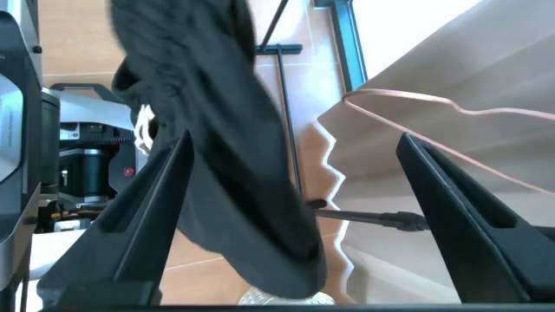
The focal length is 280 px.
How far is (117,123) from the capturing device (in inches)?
33.93

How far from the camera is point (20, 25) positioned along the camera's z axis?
0.333 meters

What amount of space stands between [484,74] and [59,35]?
1.382m

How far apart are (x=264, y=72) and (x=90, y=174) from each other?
0.797 m

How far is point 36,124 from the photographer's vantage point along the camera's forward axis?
354 mm

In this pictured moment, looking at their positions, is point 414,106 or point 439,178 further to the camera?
point 414,106

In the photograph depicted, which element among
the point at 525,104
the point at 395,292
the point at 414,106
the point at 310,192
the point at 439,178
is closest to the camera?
the point at 439,178

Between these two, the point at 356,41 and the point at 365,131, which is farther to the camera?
the point at 356,41

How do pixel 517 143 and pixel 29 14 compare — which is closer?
pixel 29 14

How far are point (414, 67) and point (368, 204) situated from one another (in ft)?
1.590

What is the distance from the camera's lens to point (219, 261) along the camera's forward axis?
1191 millimetres

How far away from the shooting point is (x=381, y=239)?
38.12 inches

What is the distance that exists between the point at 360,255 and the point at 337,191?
0.282m

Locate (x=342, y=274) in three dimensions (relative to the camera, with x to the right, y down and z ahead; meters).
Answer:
(0.305, 0.531, 1.241)

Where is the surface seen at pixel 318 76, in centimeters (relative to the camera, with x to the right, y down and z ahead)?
(20.8, -37.4, 132.1)

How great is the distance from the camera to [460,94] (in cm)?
59.6

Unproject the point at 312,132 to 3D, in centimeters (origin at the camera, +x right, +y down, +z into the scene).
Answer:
(17.4, -10.8, 128.4)

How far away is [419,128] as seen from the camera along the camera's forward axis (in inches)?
28.65

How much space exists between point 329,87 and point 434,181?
1.274 metres

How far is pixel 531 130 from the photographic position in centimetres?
46.9

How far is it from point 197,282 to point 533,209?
1.126 meters

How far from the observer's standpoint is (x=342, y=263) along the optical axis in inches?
49.12

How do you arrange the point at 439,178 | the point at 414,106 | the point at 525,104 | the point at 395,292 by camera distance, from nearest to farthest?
the point at 439,178, the point at 525,104, the point at 414,106, the point at 395,292
